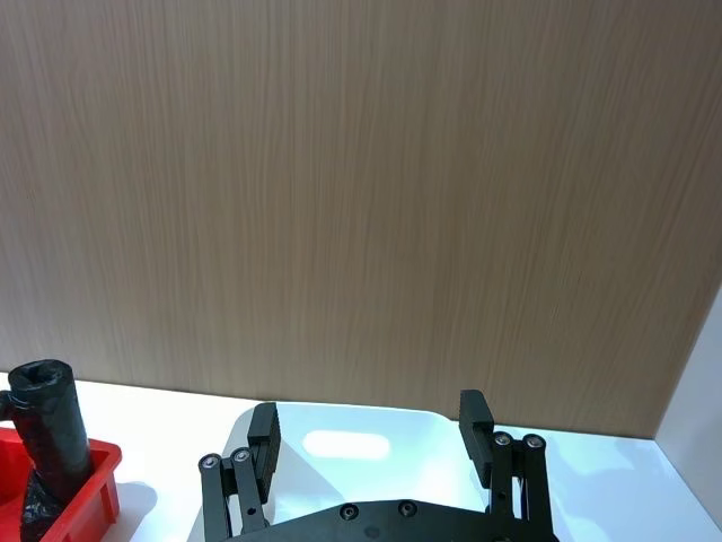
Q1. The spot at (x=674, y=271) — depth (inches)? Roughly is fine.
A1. 18 inches.

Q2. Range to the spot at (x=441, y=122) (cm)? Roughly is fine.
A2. 42 centimeters.

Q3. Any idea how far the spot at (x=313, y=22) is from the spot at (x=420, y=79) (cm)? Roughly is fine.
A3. 11 centimeters.

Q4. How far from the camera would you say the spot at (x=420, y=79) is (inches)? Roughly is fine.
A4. 16 inches.

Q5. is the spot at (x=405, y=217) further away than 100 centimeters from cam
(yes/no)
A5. No.

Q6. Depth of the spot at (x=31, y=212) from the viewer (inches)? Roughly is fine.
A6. 19 inches.

